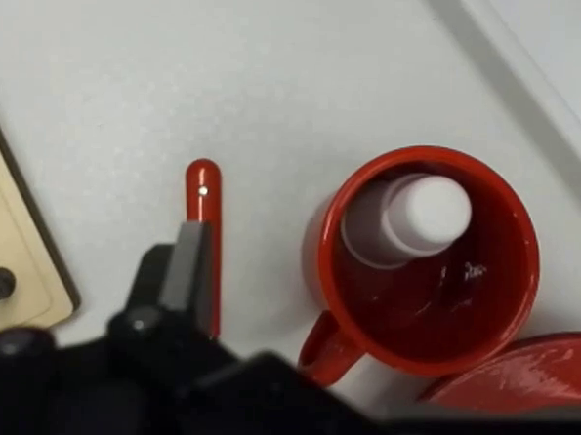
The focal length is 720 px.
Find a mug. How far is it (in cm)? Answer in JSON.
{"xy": [431, 313], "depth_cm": 35.4}
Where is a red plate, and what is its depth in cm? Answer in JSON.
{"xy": [578, 367], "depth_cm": 35.8}
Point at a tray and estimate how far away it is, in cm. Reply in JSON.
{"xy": [214, 4], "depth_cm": 38.4}
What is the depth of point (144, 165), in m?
0.374
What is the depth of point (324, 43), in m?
0.385
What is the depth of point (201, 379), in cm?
9.5
